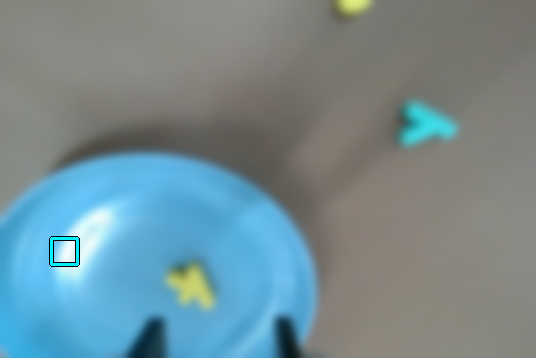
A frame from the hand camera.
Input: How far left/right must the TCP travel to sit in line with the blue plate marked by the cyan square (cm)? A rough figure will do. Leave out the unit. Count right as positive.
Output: -10
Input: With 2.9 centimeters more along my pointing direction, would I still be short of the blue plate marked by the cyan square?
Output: yes
